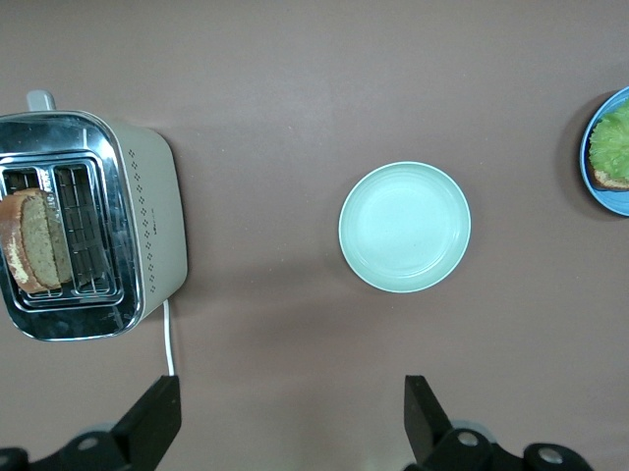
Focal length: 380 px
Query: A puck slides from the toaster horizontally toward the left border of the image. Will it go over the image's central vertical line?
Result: No
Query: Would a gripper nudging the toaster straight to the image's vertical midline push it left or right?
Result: Right
